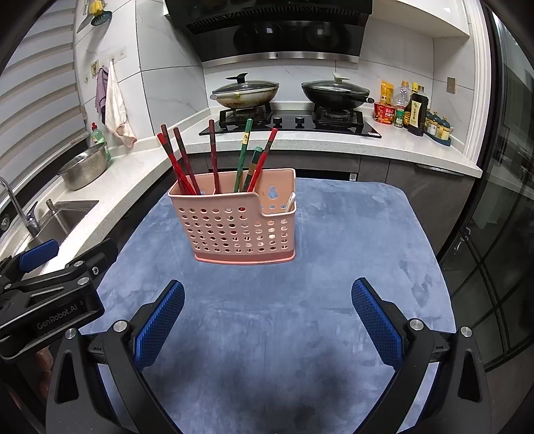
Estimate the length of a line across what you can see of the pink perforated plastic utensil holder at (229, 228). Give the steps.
True span: about 16.1 cm
Edge pixels: (231, 171), (236, 264)
Span in the image = sqrt((236 - 231)^2 + (264 - 171)^2) = 93 px
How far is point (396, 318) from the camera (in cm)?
6.8
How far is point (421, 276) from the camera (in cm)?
29.8
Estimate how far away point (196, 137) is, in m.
0.790
